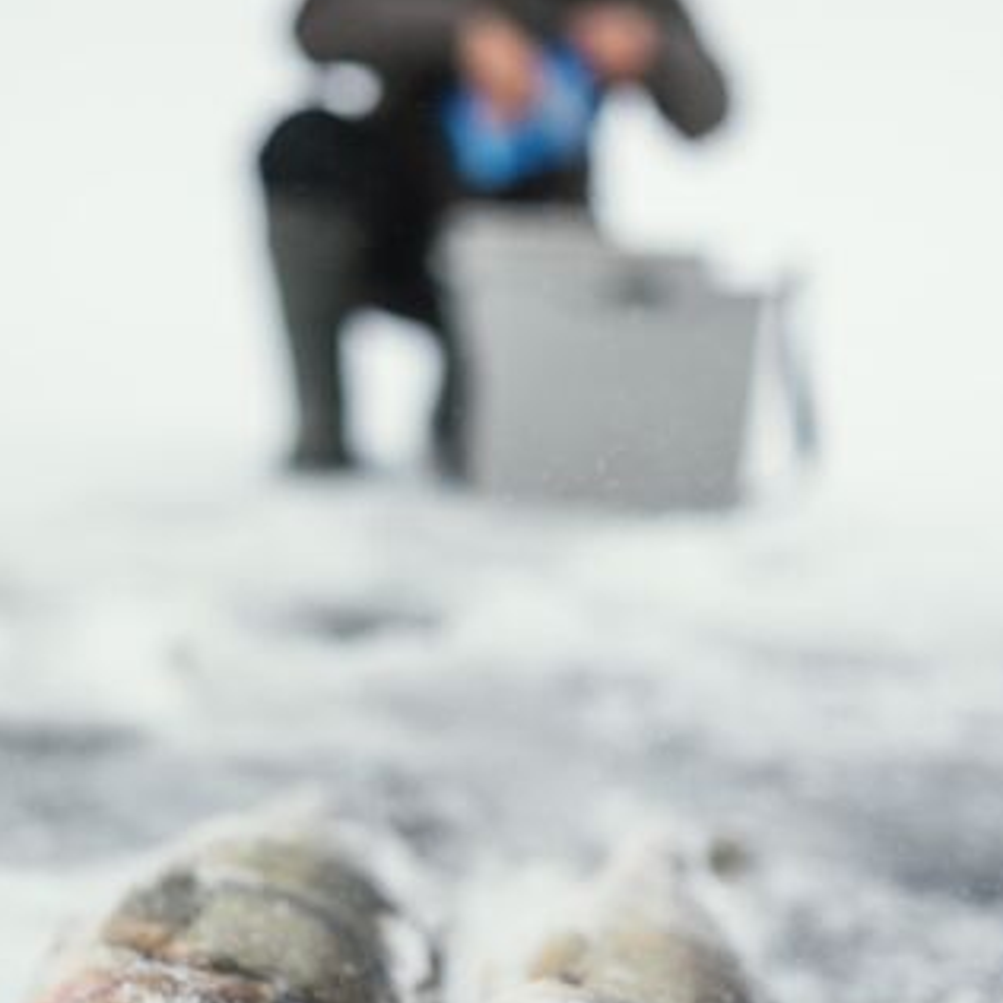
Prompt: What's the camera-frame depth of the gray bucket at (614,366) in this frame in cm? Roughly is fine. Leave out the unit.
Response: 205

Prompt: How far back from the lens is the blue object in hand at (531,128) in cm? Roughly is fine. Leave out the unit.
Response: 237

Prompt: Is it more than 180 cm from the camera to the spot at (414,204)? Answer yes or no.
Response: yes

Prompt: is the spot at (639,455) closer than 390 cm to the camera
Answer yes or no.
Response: yes

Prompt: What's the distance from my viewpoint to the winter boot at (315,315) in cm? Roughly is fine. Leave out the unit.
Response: 237

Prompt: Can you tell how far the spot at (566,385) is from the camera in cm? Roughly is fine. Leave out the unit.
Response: 207

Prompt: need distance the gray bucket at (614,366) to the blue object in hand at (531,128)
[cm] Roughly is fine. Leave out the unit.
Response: 53

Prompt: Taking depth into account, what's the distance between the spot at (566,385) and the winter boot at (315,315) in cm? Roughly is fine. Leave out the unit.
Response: 49

